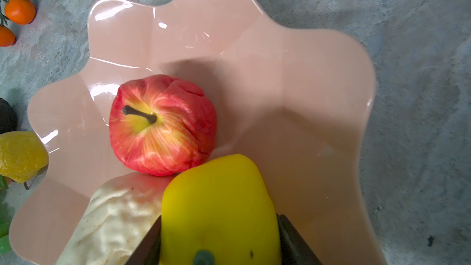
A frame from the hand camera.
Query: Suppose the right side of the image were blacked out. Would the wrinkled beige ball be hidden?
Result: No
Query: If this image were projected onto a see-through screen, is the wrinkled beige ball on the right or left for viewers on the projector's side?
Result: Left
